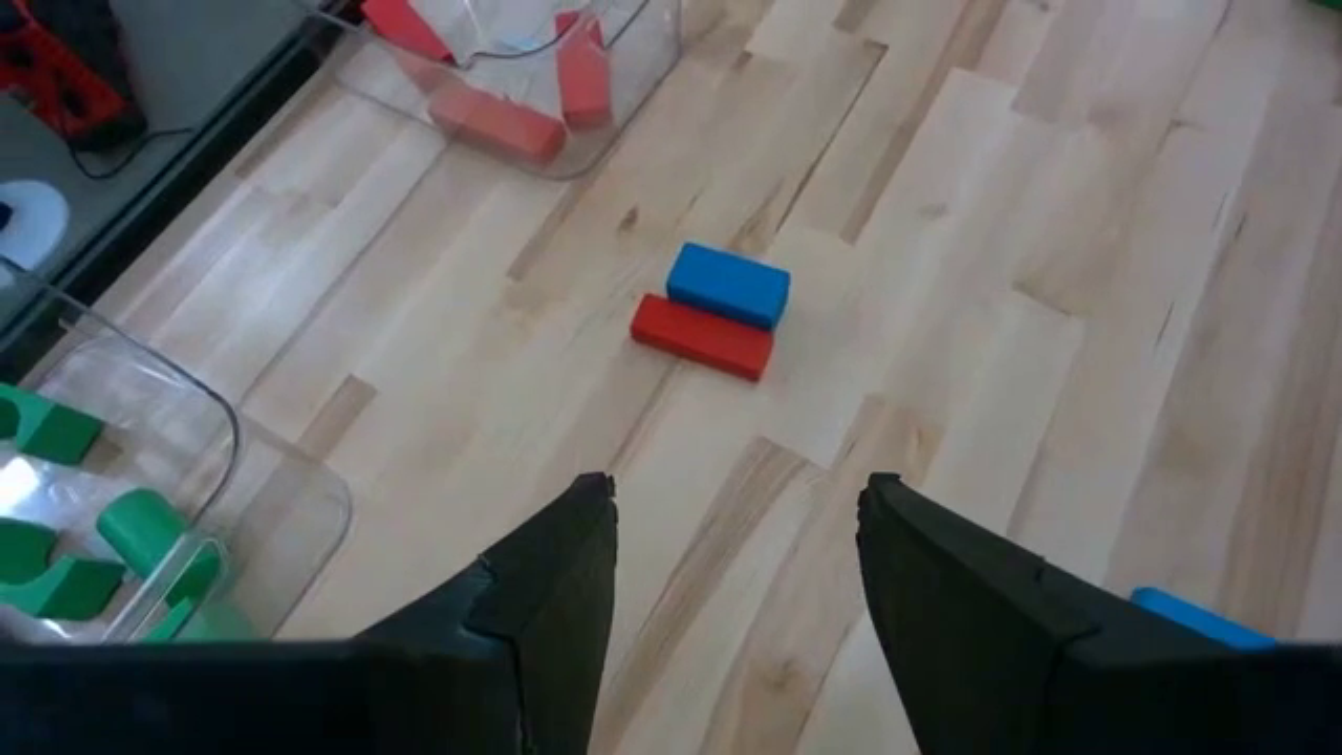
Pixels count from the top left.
Question: If this photo were printed on thin paper and viewed through the back against a light, would the blue block at 720,282 appear to the left or right of the green block at 53,433?
Answer: Left.

Question: Reading the picture like a line of English text, which of the green block at 53,433 or the blue block at 720,282 would you reach last?
Answer: The blue block.

